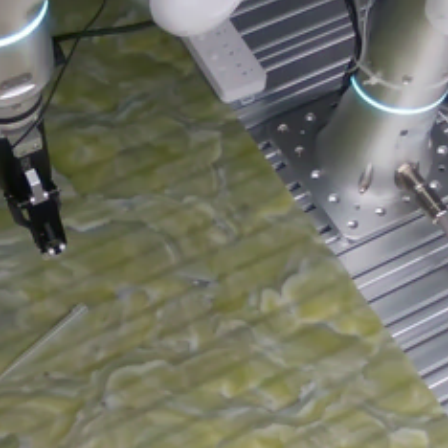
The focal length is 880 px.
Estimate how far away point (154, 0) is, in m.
0.63
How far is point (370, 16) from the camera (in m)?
1.02
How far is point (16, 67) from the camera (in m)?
0.71
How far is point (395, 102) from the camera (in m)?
1.06
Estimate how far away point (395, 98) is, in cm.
105.8
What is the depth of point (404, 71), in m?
1.02
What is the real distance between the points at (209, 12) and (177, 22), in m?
0.03
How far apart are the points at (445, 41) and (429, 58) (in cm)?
2.7
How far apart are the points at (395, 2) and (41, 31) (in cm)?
44.4
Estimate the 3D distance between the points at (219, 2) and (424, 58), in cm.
43.6
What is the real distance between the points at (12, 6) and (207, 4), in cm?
14.6
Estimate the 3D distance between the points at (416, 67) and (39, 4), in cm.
50.5
